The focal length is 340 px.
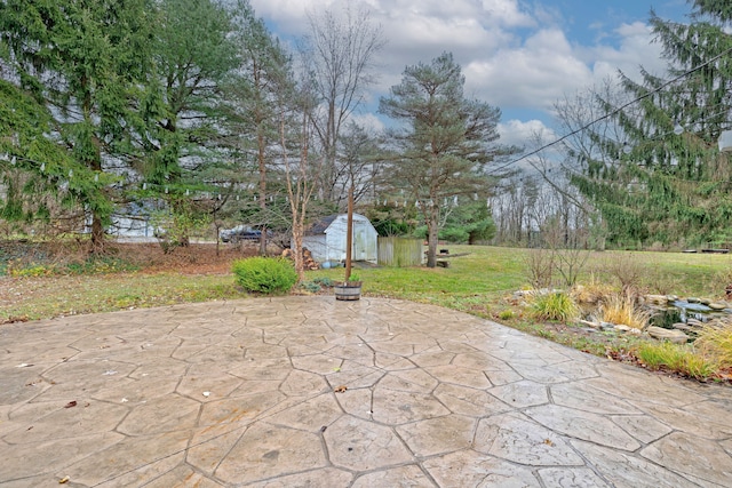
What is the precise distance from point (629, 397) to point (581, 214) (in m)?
11.0

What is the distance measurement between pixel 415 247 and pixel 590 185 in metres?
6.43

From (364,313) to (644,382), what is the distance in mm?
3516

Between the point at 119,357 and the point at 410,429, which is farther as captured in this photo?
the point at 119,357

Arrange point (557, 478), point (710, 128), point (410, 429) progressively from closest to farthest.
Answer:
point (557, 478), point (410, 429), point (710, 128)

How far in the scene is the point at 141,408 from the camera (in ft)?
7.76

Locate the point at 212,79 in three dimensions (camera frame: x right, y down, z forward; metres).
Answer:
(-5.85, -6.26, 12.81)

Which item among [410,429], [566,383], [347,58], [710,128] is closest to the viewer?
[410,429]

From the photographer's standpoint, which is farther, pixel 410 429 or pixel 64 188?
pixel 64 188

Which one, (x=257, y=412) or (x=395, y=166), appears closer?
(x=257, y=412)

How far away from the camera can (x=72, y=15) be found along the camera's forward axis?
9273mm

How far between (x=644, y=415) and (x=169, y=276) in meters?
10.6

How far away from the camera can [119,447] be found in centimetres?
192

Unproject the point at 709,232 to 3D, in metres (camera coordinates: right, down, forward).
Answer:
(9.25, -0.31, 9.08)

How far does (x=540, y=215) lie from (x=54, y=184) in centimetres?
2438

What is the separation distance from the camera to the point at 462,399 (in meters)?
2.53

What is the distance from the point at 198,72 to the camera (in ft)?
41.7

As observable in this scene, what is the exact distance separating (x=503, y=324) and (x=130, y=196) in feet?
38.5

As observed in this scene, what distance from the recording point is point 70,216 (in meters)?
10.3

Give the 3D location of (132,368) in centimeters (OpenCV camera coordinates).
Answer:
(-213, 114, 307)

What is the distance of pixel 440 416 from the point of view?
2.27 metres

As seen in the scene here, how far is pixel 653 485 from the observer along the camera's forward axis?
1653 mm

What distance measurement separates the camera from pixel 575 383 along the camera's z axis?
291cm
